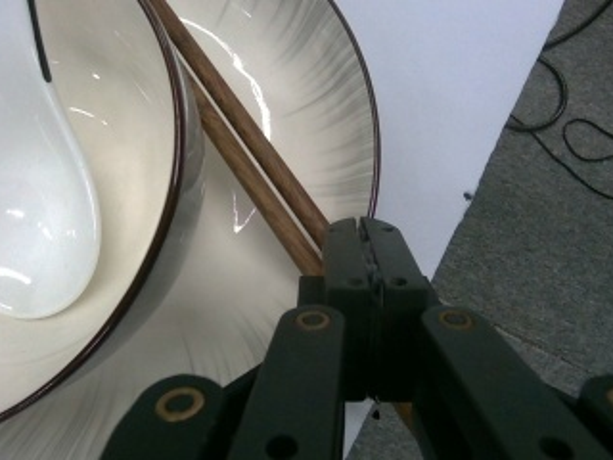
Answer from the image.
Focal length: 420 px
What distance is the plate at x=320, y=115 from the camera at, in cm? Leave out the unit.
14.4
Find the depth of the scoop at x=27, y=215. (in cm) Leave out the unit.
12.3
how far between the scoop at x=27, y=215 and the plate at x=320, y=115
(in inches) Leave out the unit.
3.7
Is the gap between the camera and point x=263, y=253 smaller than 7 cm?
No
